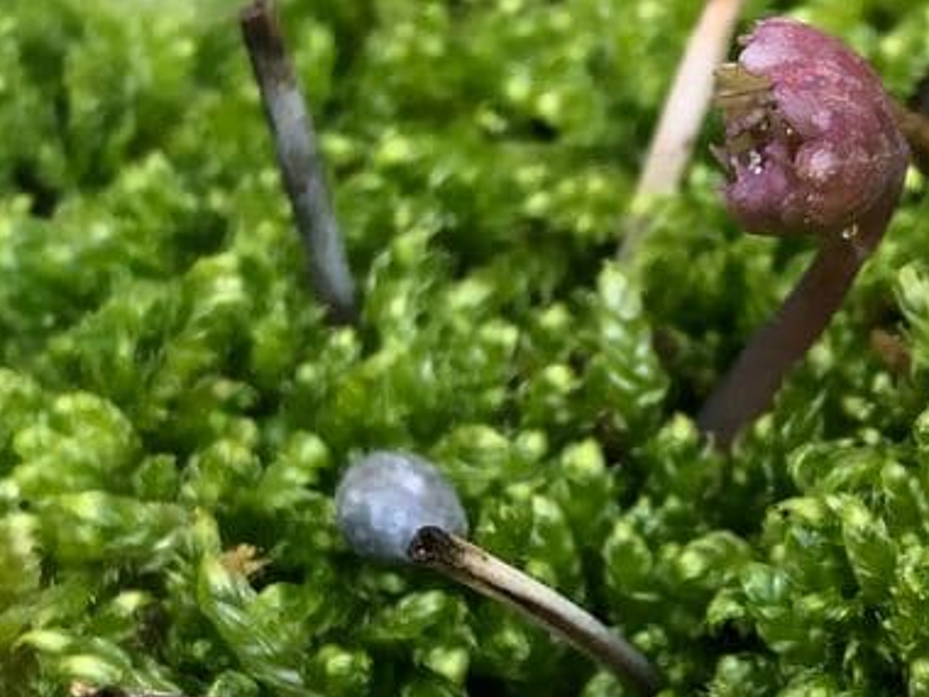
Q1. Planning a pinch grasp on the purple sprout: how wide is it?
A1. 0.004 m

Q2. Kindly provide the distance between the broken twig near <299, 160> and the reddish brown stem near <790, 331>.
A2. 0.015 m

